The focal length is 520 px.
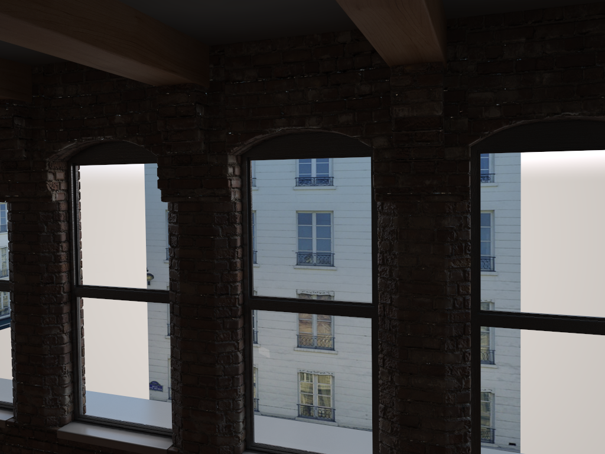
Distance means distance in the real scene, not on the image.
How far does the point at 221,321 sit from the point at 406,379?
123 cm

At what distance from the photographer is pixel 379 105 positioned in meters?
3.00

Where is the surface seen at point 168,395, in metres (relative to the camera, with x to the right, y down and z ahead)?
(-0.97, 1.39, 3.79)

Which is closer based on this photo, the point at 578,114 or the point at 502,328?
the point at 578,114

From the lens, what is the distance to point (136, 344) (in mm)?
3864

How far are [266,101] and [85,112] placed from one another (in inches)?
54.5

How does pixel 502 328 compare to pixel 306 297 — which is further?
pixel 306 297

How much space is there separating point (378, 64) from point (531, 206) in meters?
1.19

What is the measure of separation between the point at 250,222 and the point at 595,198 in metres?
2.07

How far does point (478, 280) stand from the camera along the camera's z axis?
3.07m

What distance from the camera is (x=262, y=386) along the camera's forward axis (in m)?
3.54

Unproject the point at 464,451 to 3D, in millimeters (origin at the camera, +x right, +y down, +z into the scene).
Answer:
(929, 1428, 3008)

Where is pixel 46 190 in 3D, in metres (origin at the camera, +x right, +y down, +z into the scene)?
(-1.87, -0.09, 3.83)

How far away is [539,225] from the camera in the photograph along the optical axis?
2965 mm

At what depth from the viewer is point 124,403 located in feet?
12.8

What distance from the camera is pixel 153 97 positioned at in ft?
11.5

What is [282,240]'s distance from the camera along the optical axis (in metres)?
3.48

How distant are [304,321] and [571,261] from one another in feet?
5.35

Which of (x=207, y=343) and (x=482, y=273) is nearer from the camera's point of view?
(x=482, y=273)

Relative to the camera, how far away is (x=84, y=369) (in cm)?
403

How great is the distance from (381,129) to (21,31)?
72.4 inches

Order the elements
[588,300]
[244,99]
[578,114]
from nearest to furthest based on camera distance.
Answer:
[578,114]
[588,300]
[244,99]

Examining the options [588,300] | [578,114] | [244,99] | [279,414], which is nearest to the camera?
[578,114]
